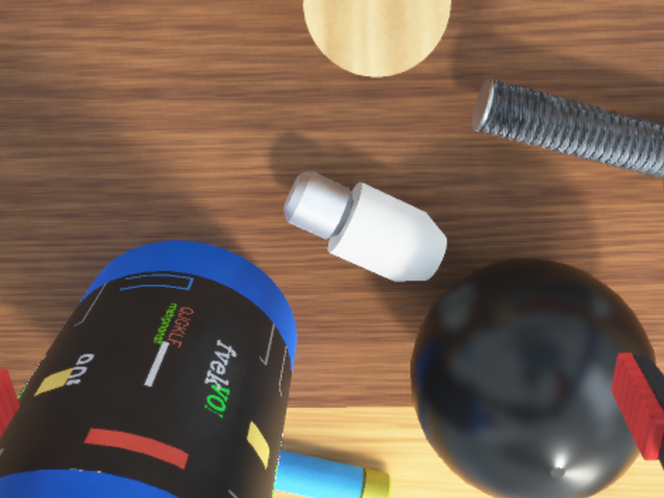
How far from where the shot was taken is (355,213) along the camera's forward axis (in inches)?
6.14

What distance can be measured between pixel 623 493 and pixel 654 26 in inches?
5.84

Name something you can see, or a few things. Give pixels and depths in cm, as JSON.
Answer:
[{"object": "plug", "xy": [367, 227], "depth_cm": 15.6}, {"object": "ball", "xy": [527, 381], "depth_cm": 13.6}, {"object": "bottle", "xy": [141, 423], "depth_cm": 12.6}]

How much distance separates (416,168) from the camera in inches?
6.59

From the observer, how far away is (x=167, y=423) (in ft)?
0.421

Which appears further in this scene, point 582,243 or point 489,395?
point 582,243

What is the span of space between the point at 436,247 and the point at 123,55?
0.276 ft

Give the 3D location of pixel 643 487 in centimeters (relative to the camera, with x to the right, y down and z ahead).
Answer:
(9.9, 7.6, 21.9)

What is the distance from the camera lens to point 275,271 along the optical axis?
18.5 centimetres

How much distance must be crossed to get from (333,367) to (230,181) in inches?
2.50

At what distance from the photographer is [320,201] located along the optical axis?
157mm

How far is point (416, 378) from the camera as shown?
0.515ft

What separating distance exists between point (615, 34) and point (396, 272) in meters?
0.072

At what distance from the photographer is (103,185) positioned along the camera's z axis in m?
0.174

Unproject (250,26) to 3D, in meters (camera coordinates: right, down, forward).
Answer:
(-0.018, -0.049, 0.152)

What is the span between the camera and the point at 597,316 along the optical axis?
0.462 ft

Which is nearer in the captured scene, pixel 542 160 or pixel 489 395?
pixel 489 395
